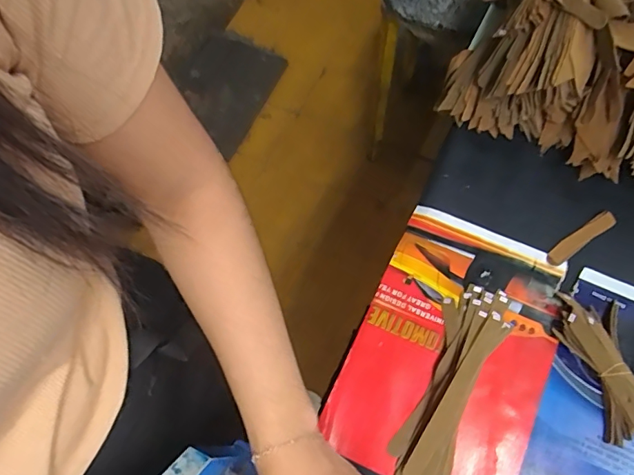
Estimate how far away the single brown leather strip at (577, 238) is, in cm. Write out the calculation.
Endpoints: (548, 262), (613, 214)
Real size ≈ 9.5 cm
Apparent size = √((613 − 548)² + (262 − 214)²) = 81 px
Focal length ≈ 490 px
Depth = focal length × real size ÷ apparent size = 490 × 9.5 ÷ 81 = 57.5 cm
